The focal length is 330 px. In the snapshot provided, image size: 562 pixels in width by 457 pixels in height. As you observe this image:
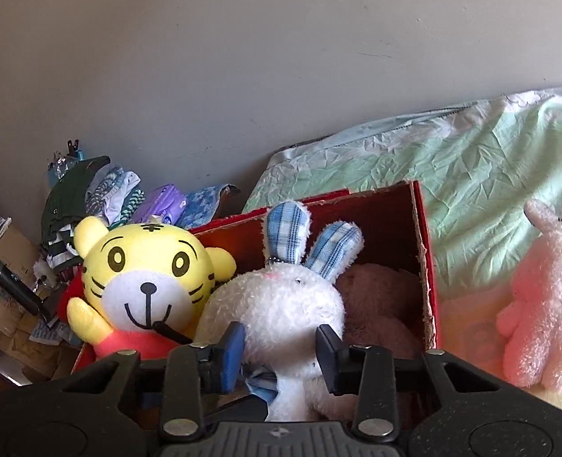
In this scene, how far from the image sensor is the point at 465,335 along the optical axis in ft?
0.82

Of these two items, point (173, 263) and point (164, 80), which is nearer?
point (173, 263)

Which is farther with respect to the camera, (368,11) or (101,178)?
(101,178)

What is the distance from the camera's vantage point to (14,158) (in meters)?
1.02

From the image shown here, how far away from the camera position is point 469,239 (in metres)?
0.32

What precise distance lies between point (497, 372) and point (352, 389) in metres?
0.20

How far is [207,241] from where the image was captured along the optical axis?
31.5cm

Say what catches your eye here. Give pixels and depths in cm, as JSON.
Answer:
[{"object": "pink bunny", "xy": [553, 303], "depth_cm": 17.8}, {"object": "yellow tiger", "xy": [146, 281], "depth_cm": 24.9}, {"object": "box", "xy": [419, 245], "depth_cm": 18.0}, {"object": "brownish plush", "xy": [378, 298], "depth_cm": 21.8}, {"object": "green patterned sheet", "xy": [481, 160], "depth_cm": 39.3}]

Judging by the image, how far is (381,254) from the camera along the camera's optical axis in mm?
258

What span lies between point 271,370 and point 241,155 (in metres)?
0.65

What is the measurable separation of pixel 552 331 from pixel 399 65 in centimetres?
48.7

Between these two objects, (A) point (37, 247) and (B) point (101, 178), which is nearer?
(B) point (101, 178)

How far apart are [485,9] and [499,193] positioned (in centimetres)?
32.3

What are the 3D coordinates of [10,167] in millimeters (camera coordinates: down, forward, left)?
(-289, 1077, 1166)

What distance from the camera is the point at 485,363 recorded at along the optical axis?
22.3 centimetres

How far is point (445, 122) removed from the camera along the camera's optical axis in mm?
488

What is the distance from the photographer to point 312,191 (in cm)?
51.6

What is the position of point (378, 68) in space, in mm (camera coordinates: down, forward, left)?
(-283, 524, -169)
